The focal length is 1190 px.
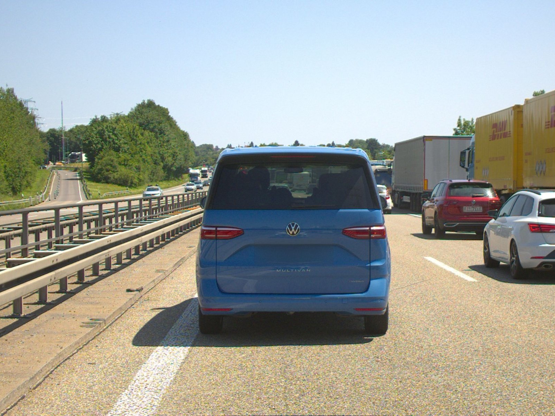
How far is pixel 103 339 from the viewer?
11461 millimetres

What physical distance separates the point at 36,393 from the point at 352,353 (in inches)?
121

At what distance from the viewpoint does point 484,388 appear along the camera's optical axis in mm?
8732

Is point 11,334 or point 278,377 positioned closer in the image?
point 278,377

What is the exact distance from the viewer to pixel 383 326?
1121 cm

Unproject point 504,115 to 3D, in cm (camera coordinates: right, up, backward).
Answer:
(781, 315, -4083)

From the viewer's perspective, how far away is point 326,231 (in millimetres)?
10852

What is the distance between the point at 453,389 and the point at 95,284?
823 cm

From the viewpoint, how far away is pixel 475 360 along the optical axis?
10.3 m

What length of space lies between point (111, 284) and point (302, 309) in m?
5.98

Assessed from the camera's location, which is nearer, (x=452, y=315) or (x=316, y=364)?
(x=316, y=364)

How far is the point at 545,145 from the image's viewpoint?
1341 inches

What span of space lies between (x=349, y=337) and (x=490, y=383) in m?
2.75

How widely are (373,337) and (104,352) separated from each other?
8.82 ft

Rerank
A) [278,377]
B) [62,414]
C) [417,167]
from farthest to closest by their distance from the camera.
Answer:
[417,167] → [278,377] → [62,414]

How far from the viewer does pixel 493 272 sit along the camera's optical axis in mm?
19740

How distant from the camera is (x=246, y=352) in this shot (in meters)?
10.6

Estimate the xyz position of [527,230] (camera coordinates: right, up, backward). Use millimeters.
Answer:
(3947, -355, -18713)

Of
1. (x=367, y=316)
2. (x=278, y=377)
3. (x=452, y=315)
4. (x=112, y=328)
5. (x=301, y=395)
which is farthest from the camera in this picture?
(x=452, y=315)

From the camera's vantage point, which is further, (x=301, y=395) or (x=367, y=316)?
(x=367, y=316)

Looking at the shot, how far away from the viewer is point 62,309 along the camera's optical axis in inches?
528

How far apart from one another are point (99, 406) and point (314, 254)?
329cm

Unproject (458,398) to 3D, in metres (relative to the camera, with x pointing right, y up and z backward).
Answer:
(1.26, -1.32, -8.28)
